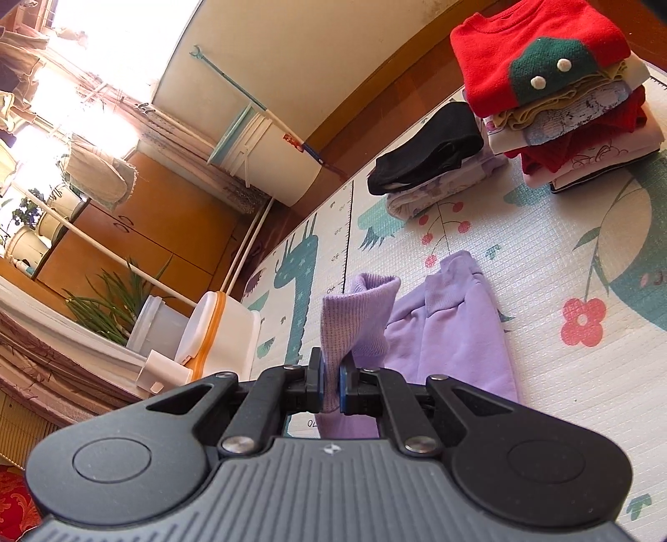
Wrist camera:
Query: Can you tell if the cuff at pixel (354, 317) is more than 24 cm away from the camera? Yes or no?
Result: no
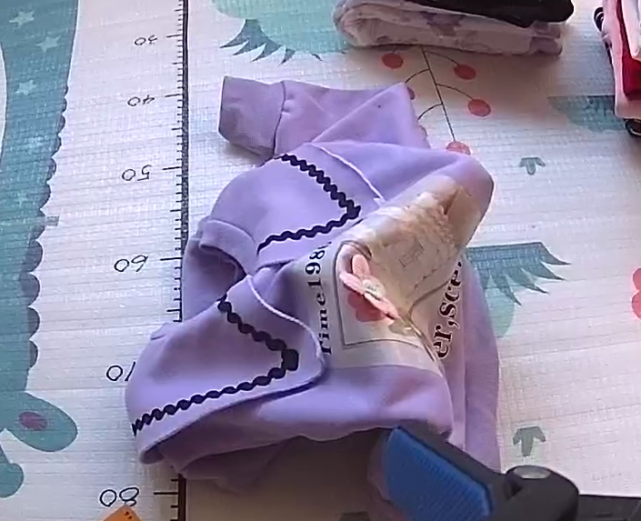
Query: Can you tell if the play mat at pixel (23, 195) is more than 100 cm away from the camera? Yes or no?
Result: no
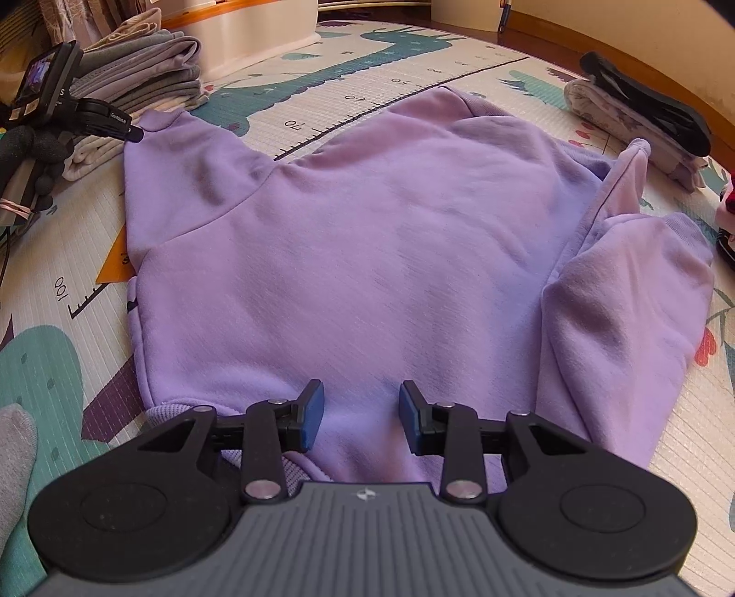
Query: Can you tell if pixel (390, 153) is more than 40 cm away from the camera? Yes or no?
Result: no
